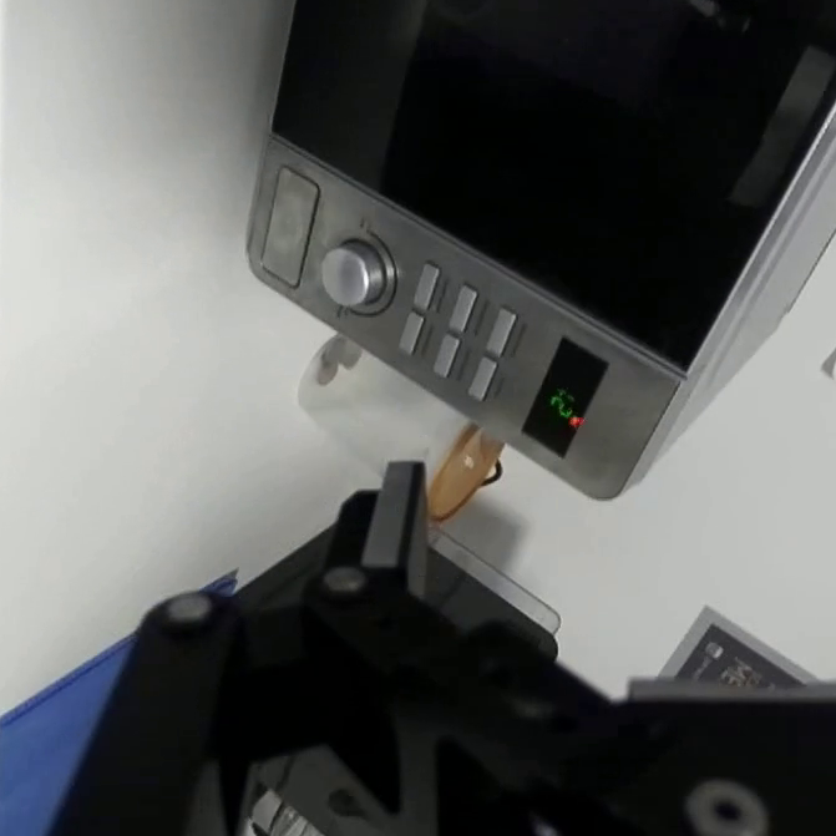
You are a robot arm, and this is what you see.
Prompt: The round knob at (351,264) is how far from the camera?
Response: 41.2 cm

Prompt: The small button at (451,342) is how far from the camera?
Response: 40.5 cm

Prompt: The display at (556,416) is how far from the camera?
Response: 38.8 cm

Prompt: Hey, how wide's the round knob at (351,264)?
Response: 3.2 cm

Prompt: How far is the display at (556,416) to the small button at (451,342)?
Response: 5.9 cm

